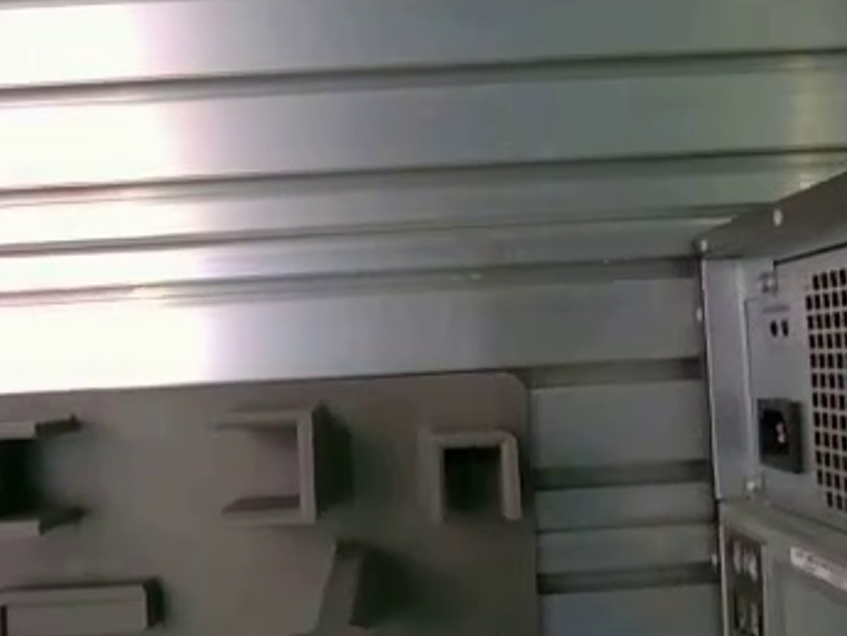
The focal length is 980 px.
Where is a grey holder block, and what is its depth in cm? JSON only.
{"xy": [470, 467], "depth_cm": 35.9}
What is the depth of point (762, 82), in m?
0.381
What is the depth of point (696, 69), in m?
0.381
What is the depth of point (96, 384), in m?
0.370
